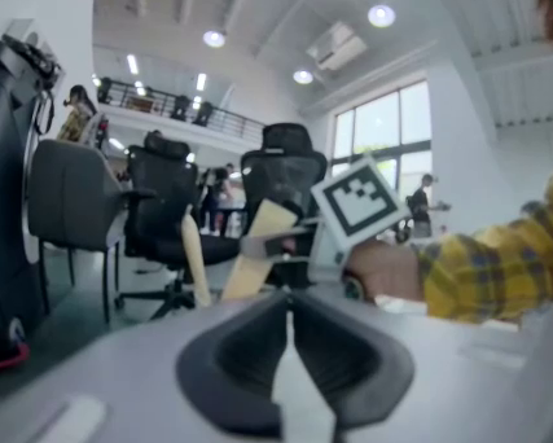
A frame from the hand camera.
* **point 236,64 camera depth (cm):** 483.5
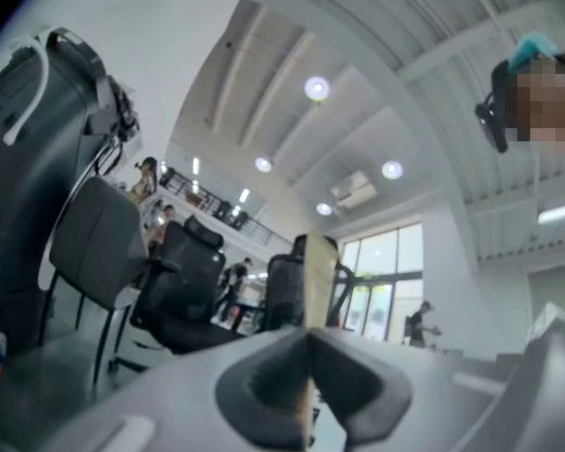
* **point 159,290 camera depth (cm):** 78.5
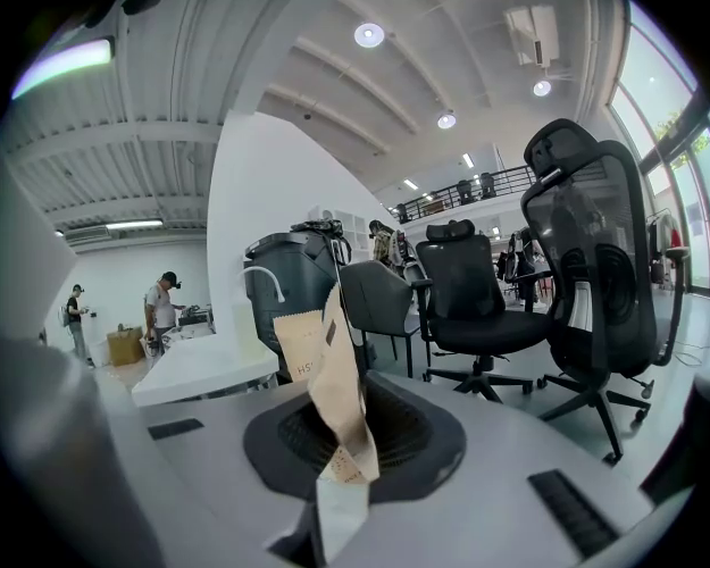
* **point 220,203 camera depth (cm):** 100.8
